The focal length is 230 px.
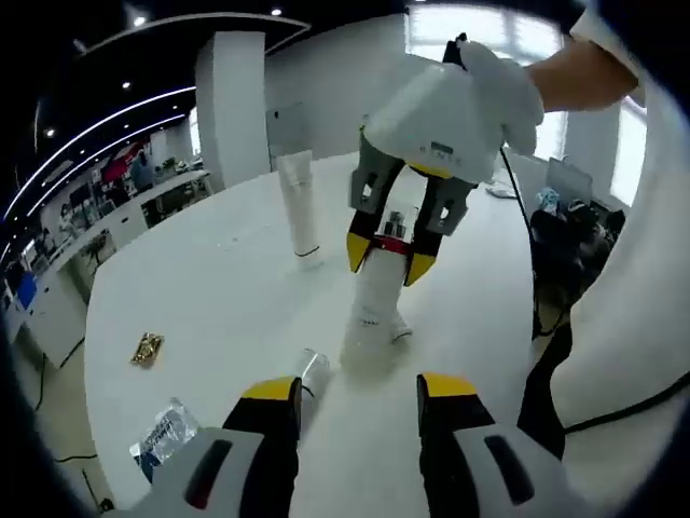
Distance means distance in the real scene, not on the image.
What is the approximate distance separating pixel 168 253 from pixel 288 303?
439mm

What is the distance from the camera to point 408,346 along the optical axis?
0.823ft

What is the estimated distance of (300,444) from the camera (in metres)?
0.163

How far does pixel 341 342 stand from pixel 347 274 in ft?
0.424

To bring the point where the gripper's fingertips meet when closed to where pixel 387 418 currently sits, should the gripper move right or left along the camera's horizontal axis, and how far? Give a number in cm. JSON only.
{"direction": "right", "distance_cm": 3.3}

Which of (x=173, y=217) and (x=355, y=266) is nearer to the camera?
(x=355, y=266)

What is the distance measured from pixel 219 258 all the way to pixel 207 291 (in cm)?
10.8

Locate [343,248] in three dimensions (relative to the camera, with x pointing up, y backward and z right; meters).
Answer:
(0.046, -0.425, -0.022)

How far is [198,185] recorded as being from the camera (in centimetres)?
256.6

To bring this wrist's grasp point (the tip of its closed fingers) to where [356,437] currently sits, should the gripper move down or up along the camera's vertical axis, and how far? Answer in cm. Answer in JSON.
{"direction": "down", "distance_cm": 10.0}

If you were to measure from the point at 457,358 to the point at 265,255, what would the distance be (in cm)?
37.1

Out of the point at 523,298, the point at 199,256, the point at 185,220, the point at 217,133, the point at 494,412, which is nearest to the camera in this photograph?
the point at 494,412

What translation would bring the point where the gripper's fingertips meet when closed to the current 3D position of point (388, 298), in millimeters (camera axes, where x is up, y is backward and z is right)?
(28, -80, 33)

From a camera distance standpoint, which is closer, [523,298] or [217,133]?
[523,298]

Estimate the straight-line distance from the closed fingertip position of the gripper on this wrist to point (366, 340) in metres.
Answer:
0.082

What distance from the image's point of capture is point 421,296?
1.042 ft

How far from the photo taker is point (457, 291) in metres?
0.321

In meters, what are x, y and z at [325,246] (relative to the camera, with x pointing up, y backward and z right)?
(0.051, -0.432, -0.058)

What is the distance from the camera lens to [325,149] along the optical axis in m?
2.720

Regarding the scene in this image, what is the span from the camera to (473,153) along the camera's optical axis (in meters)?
0.082

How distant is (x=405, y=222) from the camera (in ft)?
0.697

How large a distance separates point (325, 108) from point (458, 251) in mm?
2923

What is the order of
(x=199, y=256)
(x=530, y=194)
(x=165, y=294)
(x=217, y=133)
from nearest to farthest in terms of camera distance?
1. (x=165, y=294)
2. (x=199, y=256)
3. (x=530, y=194)
4. (x=217, y=133)

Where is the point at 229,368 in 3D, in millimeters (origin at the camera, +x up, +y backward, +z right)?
(-114, -226, -151)

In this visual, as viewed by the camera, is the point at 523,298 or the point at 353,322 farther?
the point at 523,298

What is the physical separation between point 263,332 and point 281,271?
132 millimetres

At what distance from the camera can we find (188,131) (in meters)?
3.730
